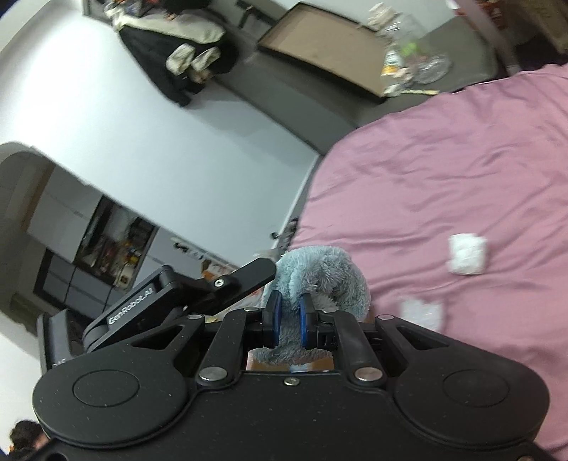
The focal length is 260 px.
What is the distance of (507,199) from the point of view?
9.06 inches

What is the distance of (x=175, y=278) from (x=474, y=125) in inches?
16.51

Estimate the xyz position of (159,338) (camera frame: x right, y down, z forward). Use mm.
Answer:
(-43, 34, 74)

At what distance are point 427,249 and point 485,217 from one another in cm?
9.0

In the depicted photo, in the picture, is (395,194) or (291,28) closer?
(395,194)

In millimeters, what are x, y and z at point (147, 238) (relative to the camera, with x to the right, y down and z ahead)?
(-1474, 44, 2435)

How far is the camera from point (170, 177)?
1304 millimetres

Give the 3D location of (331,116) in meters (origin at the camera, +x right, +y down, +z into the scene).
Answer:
(0.212, -0.638, 1.330)

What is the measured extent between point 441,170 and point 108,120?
1.54 m

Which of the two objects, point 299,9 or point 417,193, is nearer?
point 417,193

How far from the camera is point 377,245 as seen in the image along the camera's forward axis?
0.39 meters

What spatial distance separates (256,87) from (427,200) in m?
1.32

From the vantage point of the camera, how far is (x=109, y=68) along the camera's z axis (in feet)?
3.42

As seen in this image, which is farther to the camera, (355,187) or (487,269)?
(355,187)

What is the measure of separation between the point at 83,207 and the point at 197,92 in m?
1.75

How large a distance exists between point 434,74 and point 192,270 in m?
2.51

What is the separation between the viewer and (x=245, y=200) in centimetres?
151.1

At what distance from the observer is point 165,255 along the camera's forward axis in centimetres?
234.9

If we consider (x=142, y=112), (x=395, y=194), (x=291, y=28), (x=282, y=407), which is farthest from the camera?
(x=142, y=112)

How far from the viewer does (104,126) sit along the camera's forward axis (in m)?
1.09

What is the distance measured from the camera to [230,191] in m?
1.47

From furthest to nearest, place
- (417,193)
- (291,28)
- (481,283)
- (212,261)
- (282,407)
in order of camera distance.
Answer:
(212,261) → (291,28) → (417,193) → (481,283) → (282,407)

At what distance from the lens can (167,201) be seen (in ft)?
4.27
